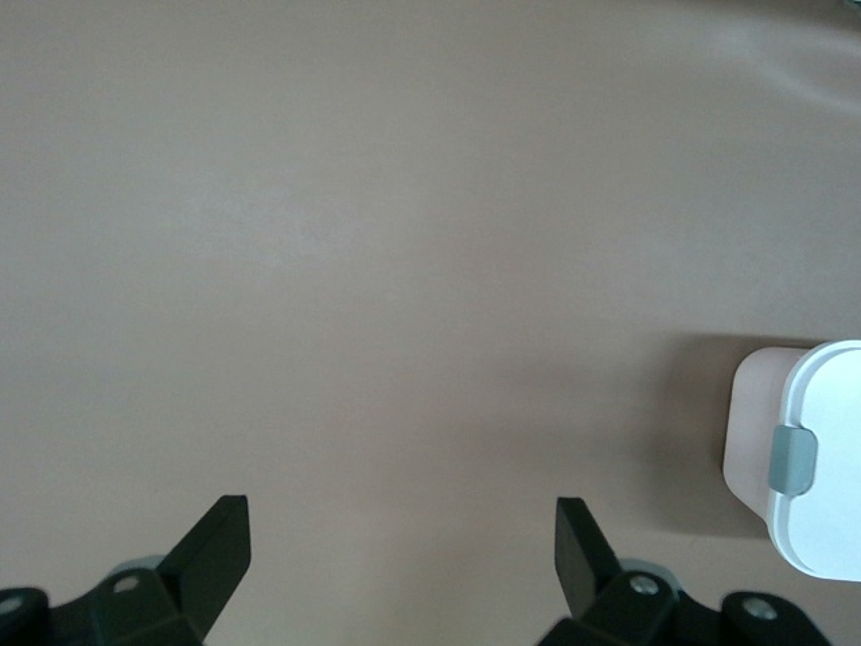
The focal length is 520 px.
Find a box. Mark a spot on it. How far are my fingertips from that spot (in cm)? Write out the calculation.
Where the fingertips would meet: pixel (402, 526), depth ~ 16.4 cm
Box: pixel (814, 458), depth ~ 49.4 cm
Forward = object depth - fingertip depth = 49.4 - 16.4 = 33.0 cm
Right of the fingertips ~ 37.4 cm
Down from the fingertips ~ 6.2 cm
Total distance = sqrt(forward**2 + right**2 + down**2) = sqrt(33.0**2 + 37.4**2 + 6.2**2) = 50.3 cm
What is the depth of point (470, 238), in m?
0.63
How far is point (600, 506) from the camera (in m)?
0.66
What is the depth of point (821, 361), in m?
0.49
